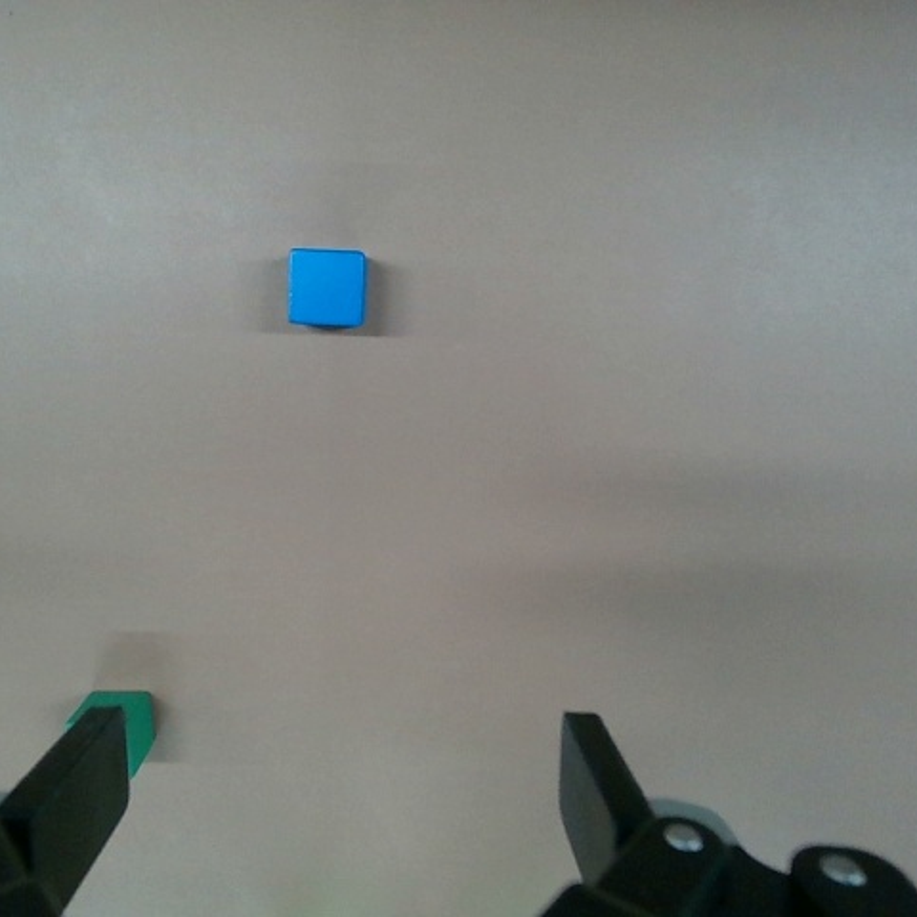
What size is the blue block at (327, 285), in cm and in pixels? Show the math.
True size ≈ 4.8 cm
Edge pixels: (327, 251), (327, 325)
Size in the image = 325 − 251 = 74 px
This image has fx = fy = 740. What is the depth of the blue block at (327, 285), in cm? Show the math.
Distance = focal length × true size ÷ size in the image = 740 × 4.8 ÷ 74 = 48.0 cm
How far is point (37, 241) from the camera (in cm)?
53.1
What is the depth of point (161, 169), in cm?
51.9
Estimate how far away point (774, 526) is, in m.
0.57
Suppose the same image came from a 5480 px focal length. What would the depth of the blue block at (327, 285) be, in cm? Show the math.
Distance = focal length × true size ÷ size in the image = 5480 × 4.8 ÷ 74 = 355.5 cm
